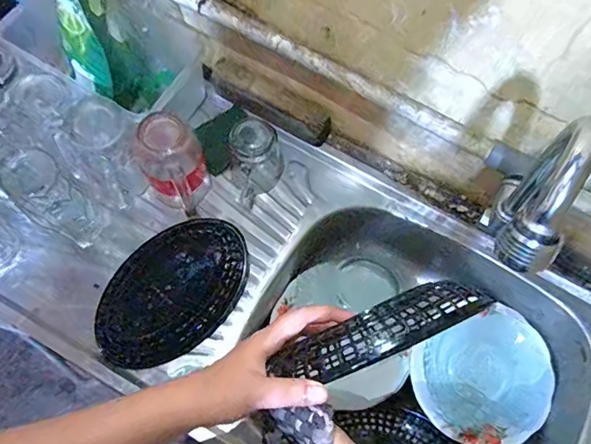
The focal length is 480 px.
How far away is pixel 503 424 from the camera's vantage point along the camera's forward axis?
639mm

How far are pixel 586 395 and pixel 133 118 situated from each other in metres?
0.67

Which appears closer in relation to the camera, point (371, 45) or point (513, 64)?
point (513, 64)

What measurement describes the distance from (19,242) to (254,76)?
1.241 feet

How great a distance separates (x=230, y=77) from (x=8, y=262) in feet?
1.25

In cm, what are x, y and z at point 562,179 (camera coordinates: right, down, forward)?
(15.3, -2.3, 27.6)

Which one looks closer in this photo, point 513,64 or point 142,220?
point 513,64

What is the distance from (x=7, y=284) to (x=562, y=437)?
0.75 metres

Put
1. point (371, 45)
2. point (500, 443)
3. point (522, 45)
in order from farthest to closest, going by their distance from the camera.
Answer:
point (500, 443), point (371, 45), point (522, 45)

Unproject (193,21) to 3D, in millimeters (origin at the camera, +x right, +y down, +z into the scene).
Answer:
(-138, -269, 692)

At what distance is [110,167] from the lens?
0.60 metres

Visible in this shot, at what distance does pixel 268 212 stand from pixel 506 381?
0.43 metres

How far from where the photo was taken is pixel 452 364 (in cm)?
67.6

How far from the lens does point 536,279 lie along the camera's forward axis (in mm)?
659

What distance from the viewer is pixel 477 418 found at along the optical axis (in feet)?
2.10

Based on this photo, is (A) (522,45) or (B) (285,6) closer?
(A) (522,45)

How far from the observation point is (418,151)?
2.105 ft

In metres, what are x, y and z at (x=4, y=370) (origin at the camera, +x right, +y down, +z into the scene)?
(-0.813, 0.418, 1.308)

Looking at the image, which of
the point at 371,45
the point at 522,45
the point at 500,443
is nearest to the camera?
the point at 522,45

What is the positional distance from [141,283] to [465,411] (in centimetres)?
47.4

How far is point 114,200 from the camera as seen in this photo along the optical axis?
645mm

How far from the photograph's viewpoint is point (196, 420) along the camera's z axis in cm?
34.8

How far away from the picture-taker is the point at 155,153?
594mm
